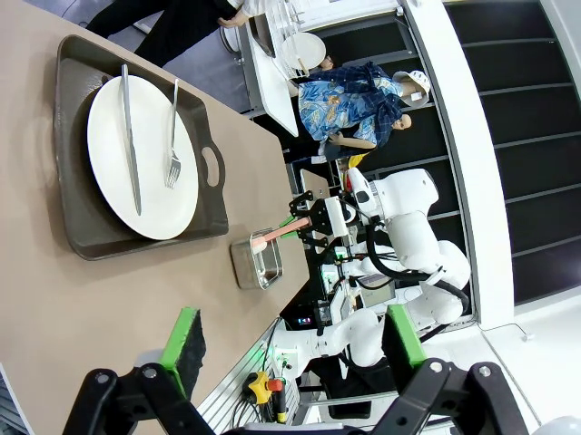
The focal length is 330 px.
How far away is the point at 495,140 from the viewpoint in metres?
4.03

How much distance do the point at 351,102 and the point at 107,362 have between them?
1.91 metres

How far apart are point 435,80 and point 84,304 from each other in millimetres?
4892

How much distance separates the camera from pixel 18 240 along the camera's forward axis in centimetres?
24.4

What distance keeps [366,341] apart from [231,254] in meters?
0.62

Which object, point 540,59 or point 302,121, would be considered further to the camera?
point 540,59

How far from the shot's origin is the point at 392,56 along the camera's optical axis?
4353 millimetres

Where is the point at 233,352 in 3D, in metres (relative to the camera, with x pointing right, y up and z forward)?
(-0.109, -0.254, 0.607)

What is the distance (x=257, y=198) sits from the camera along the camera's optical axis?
929 mm

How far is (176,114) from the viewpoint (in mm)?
537

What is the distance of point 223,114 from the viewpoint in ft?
2.64

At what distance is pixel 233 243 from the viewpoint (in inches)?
27.19

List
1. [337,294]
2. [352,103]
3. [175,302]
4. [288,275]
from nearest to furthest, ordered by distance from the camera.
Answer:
[175,302] → [288,275] → [352,103] → [337,294]

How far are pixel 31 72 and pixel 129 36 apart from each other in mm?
1820

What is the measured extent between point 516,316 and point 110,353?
545.9cm

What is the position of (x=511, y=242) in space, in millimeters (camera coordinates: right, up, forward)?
(3311, -293, 4141)

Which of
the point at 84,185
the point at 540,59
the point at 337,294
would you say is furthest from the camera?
the point at 540,59

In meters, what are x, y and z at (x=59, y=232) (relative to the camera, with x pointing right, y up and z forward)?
(-0.250, -0.011, 0.299)

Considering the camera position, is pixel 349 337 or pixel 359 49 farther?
pixel 359 49

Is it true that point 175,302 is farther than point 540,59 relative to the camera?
No

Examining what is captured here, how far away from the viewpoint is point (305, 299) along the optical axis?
2276mm

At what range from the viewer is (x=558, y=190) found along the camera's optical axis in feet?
12.68

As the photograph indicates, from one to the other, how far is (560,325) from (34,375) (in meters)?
5.22
